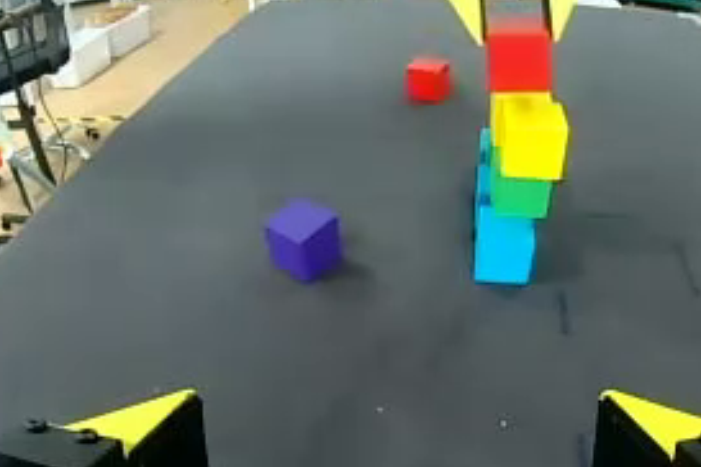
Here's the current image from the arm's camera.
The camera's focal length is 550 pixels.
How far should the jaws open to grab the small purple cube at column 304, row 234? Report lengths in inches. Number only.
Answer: 1.6
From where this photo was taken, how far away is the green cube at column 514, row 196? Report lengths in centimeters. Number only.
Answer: 27.2
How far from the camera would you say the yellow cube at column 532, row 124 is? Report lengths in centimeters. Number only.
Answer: 25.7
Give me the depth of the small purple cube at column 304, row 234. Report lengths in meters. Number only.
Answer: 0.282
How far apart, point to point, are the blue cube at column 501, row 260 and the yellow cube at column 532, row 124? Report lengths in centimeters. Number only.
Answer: 7.5
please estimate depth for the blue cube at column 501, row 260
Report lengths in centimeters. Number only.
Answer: 28.7
